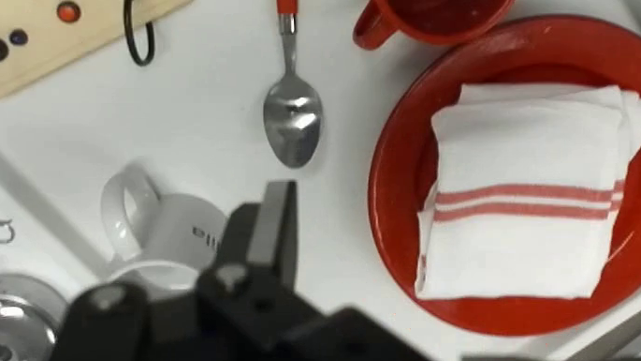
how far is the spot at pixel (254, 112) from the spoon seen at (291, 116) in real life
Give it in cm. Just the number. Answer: 3.3
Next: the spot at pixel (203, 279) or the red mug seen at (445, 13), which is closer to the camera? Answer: spot at pixel (203, 279)
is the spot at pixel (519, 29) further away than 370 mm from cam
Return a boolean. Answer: True
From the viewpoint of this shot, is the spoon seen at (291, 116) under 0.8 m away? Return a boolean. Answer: True
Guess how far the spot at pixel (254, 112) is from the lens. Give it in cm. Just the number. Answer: 49.4
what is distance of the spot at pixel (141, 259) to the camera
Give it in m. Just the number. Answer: 0.450
